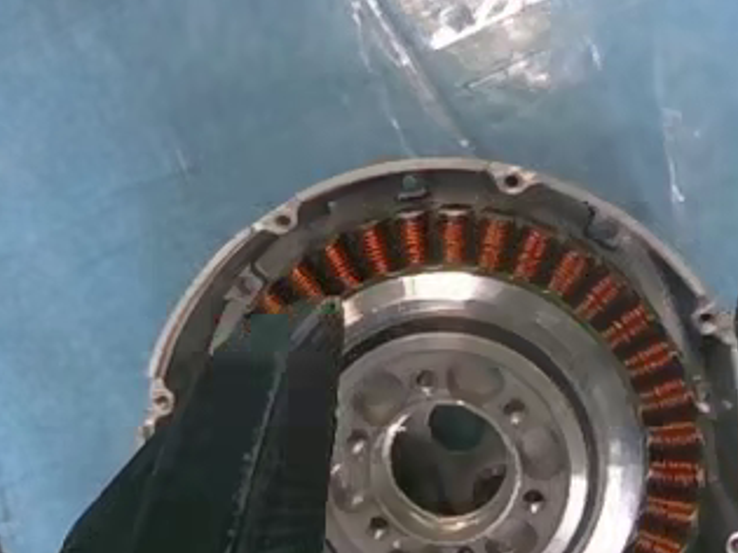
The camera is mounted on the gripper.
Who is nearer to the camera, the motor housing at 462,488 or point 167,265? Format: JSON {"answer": "motor housing at 462,488"}
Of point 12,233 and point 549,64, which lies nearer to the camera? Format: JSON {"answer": "point 549,64"}
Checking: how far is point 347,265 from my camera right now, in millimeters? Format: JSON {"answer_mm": 144}
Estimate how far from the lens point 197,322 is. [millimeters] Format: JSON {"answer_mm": 142}
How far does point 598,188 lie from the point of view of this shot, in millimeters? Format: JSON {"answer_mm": 158}
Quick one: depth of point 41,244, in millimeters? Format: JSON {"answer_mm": 182}
